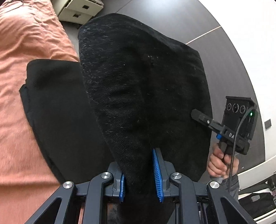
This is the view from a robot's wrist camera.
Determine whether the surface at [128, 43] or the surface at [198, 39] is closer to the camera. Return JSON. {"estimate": "surface at [128, 43]"}
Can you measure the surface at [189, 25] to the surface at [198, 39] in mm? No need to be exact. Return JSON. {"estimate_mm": 134}
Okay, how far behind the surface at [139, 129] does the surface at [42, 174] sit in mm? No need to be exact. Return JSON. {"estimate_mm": 51}
